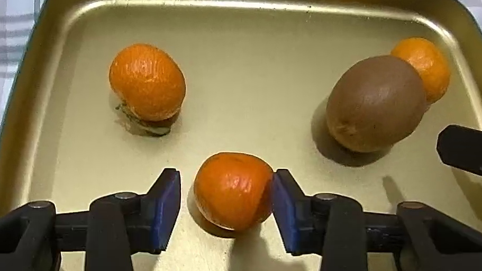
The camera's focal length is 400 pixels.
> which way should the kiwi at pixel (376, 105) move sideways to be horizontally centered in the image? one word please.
left
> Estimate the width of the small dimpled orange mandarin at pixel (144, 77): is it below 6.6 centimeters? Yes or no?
yes
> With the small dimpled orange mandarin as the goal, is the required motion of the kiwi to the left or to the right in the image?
left
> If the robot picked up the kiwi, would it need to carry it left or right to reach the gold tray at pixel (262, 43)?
left
